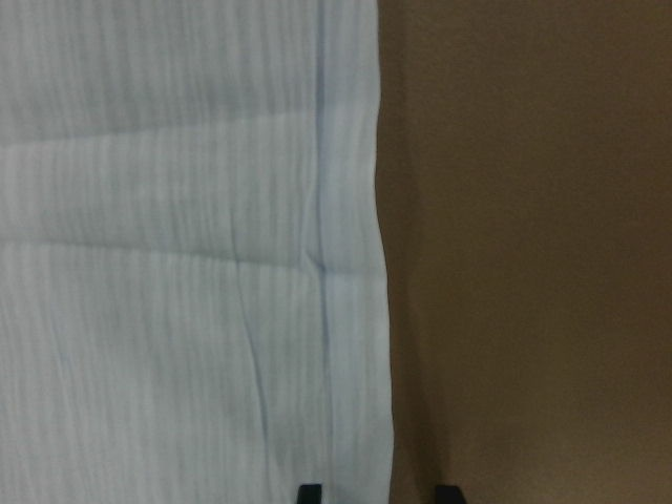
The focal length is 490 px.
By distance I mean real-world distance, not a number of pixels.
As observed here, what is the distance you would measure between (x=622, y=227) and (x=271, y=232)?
0.321 feet

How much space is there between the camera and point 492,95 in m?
0.129

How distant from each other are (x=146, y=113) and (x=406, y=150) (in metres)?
0.073

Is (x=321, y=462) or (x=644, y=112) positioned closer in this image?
(x=644, y=112)

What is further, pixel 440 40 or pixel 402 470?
pixel 402 470

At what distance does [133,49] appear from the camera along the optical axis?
13.2 cm

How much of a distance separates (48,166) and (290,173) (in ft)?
0.229

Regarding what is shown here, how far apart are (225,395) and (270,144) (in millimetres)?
78

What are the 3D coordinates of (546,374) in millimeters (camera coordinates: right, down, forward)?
(62, 37, 144)

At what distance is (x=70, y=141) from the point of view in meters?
0.138

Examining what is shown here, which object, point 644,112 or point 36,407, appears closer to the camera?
point 644,112

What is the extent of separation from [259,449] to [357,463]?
0.031m

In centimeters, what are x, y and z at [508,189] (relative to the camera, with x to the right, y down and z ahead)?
(4.7, -1.7, 13.4)

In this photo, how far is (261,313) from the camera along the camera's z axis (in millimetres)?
144

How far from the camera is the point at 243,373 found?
149 mm

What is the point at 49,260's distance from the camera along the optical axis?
145mm

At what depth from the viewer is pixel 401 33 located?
12.8 cm

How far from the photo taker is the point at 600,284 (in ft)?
0.452

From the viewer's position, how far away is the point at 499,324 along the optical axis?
0.142 metres

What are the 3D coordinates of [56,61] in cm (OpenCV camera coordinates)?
(-7.8, -5.2, 13.3)
